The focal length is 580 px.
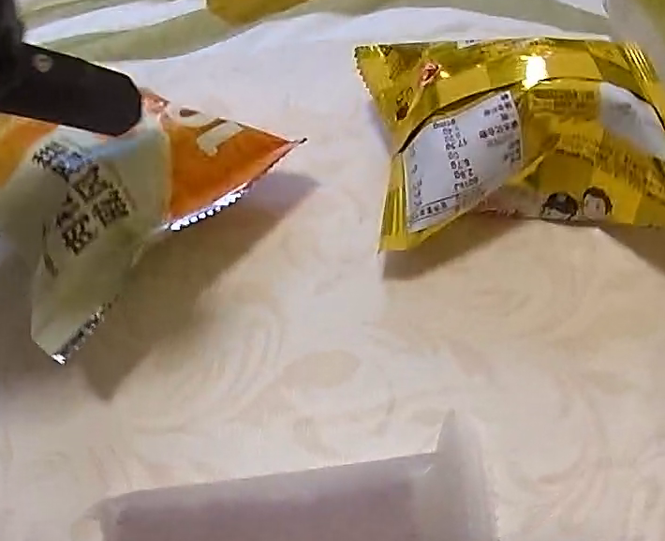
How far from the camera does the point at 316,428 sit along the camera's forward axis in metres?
0.14

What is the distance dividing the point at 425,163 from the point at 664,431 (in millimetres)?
94

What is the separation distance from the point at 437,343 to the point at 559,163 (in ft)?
0.21

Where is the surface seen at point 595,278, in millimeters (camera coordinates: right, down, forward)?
(75, -1, 152)

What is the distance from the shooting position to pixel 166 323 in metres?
0.16

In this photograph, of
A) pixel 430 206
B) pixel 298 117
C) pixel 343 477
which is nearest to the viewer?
pixel 343 477

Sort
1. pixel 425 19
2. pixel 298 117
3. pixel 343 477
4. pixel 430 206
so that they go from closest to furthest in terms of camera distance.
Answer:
pixel 343 477
pixel 430 206
pixel 298 117
pixel 425 19

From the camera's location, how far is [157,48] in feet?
1.78

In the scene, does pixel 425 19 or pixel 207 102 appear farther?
pixel 425 19

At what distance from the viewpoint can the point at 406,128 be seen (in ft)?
0.54

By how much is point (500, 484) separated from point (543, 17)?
491 mm

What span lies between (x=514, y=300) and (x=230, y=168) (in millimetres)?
85

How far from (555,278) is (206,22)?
20.10 inches

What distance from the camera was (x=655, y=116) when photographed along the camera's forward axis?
0.470ft

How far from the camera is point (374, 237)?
163 millimetres

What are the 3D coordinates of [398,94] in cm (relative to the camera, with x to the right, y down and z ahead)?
(2.2, -5.5, 17.3)

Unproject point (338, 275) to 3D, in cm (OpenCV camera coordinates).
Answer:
(0.2, 0.1, 15.8)

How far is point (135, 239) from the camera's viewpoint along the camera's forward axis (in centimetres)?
14.3

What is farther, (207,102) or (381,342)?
(207,102)

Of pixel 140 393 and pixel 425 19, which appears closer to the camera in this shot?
pixel 140 393

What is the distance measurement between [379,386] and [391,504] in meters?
0.03

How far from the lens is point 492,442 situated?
0.13m

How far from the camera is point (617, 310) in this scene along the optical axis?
0.15 m
